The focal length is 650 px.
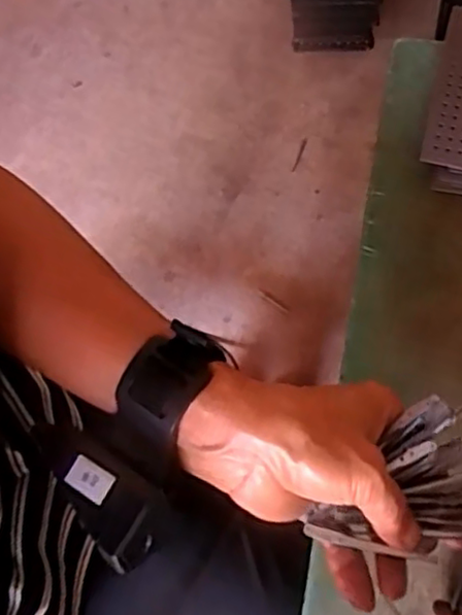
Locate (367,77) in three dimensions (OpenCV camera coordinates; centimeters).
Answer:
(24.8, -41.9, 111.3)

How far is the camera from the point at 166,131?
115.1cm

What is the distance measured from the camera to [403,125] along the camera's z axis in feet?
1.53

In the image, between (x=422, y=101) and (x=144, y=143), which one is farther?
(x=144, y=143)

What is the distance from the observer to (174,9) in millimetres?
1205

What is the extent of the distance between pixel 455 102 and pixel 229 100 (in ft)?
2.50

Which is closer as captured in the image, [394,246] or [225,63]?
[394,246]

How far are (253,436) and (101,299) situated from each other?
0.327 ft

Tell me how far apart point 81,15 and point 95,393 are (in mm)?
1080

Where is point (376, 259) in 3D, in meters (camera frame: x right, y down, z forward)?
(0.104, -0.035, 0.457)

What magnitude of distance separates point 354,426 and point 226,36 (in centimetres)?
104.4

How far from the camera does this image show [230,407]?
0.31 metres

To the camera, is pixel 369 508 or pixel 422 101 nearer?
pixel 369 508

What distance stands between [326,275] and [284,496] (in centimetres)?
76.2

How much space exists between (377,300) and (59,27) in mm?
1020

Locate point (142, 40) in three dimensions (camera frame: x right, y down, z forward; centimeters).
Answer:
(-16.9, -50.2, 117.8)

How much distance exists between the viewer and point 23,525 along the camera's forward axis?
40.7 cm

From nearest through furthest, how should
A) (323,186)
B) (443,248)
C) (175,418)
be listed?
(175,418), (443,248), (323,186)

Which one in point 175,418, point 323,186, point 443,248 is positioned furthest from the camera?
point 323,186

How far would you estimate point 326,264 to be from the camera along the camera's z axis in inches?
41.87

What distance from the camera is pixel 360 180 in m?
1.08

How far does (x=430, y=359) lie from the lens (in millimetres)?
434

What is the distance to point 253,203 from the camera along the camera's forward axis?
3.619 ft
